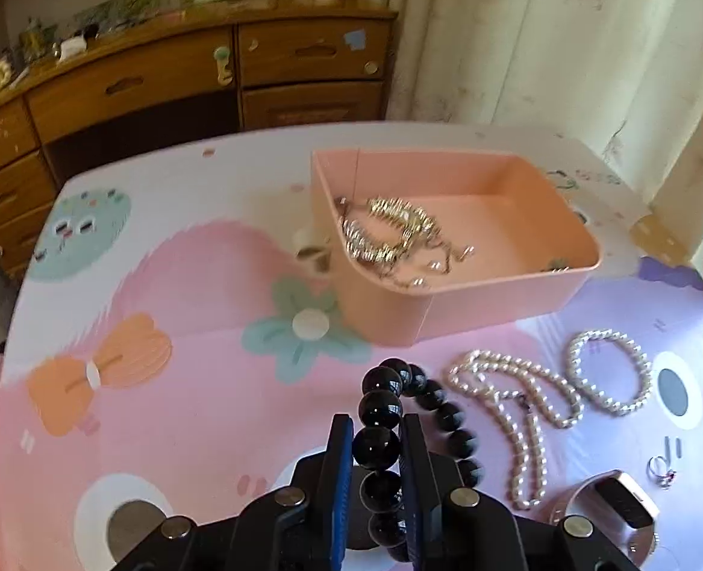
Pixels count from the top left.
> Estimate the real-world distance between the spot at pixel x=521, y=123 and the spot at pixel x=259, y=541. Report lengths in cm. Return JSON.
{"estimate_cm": 52.9}
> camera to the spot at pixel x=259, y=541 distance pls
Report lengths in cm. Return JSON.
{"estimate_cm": 5.8}
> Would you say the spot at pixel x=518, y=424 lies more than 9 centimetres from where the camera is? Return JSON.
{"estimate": true}
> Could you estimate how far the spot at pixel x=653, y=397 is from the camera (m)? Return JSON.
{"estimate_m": 0.188}
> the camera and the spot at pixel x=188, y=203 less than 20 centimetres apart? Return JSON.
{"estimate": false}
